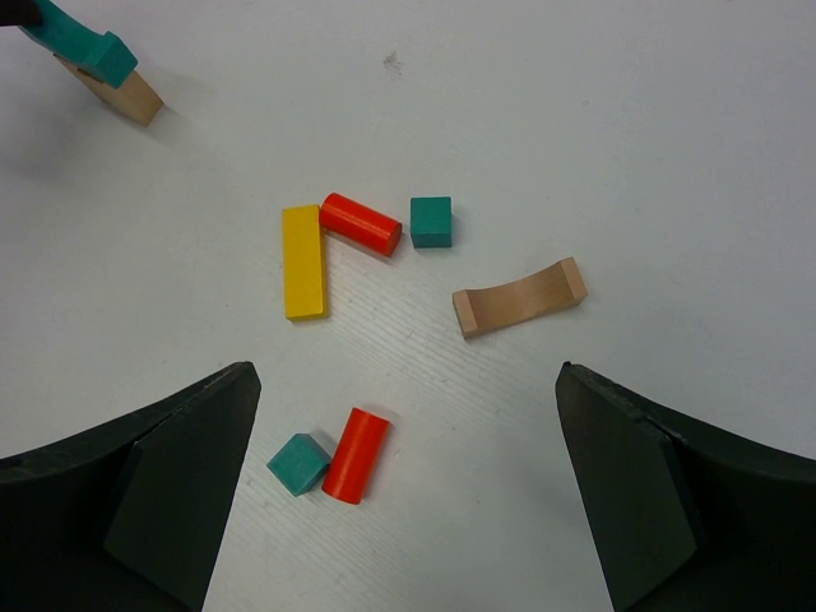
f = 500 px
the red cylinder located at (364, 434) estimated length (mm): 48
the yellow block located at (304, 255) estimated length (mm): 76
the red cylinder located at (364, 434) width across (mm): 23
object width the teal cube located at (301, 462) (mm): 28
gripper opening for the yellow block located at (304, 255) (mm): 27
